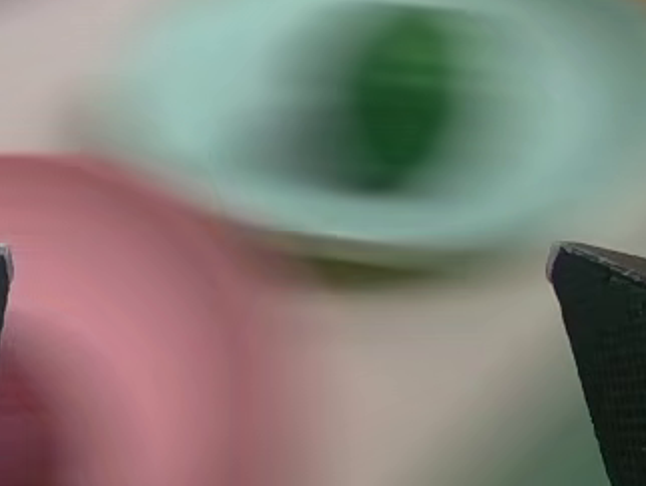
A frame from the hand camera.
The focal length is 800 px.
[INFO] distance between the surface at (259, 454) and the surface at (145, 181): 90 mm
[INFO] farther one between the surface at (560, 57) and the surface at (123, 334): The surface at (560, 57)
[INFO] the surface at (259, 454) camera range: 184 mm
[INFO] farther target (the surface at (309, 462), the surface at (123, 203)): The surface at (123, 203)
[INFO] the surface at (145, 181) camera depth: 231 mm
